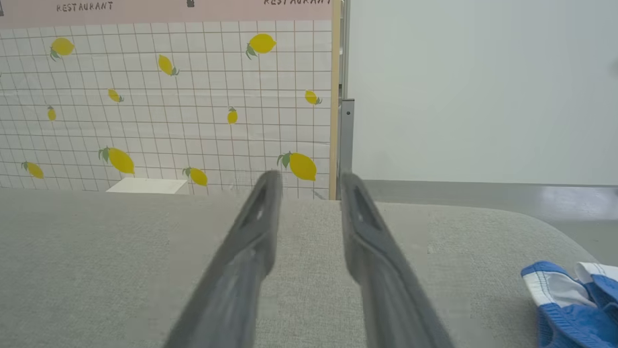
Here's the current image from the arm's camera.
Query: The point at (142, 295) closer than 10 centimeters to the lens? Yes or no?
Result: No
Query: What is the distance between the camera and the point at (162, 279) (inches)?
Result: 13.3
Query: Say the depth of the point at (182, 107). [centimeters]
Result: 96.0
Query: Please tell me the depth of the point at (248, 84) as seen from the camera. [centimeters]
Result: 91.3
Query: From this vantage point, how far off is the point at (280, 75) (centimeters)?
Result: 89.6
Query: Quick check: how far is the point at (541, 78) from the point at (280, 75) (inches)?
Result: 31.4
